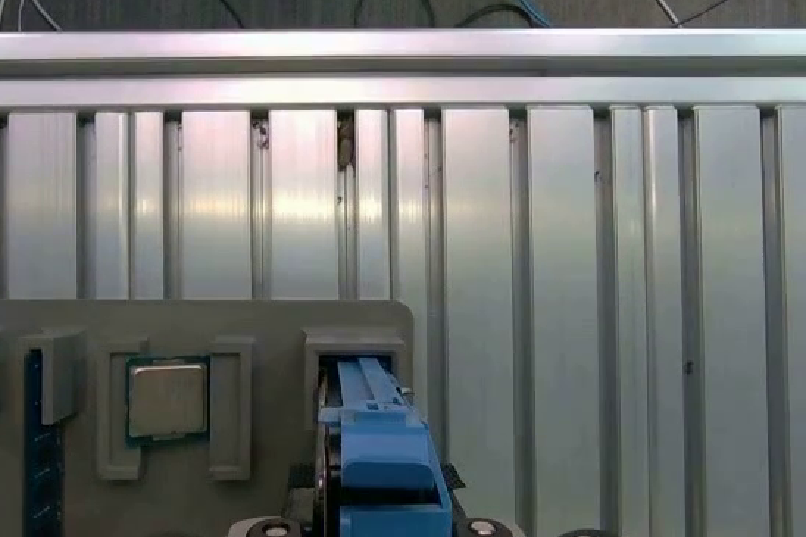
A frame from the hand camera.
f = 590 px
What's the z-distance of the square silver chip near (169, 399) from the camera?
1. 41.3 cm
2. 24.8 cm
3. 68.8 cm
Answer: 2.
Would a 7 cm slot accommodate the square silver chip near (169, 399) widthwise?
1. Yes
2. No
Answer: 1.
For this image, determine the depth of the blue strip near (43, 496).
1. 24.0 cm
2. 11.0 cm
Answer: 1.
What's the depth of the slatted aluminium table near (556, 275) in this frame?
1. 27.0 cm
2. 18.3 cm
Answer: 1.
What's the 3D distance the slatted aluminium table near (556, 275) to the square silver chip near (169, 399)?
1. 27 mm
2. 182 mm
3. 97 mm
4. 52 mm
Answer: 2.
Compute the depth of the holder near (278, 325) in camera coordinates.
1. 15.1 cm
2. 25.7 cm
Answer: 2.
